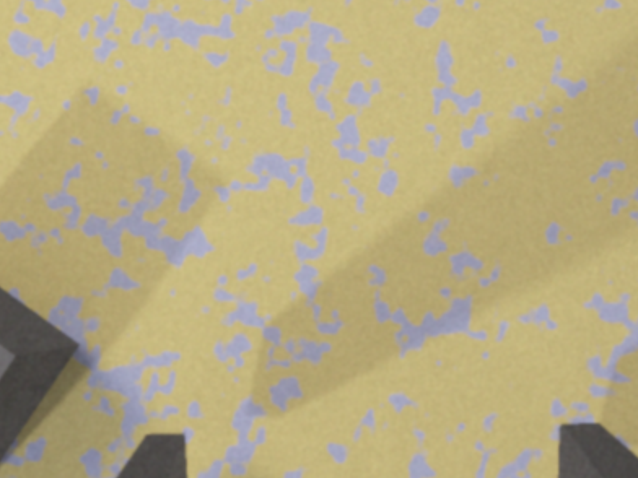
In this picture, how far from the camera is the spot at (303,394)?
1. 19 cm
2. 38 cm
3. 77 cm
1
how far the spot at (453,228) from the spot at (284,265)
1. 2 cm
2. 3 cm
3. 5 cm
2
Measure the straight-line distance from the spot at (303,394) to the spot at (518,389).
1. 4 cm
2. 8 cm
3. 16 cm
1
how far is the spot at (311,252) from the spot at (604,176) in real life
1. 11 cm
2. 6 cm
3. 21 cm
2
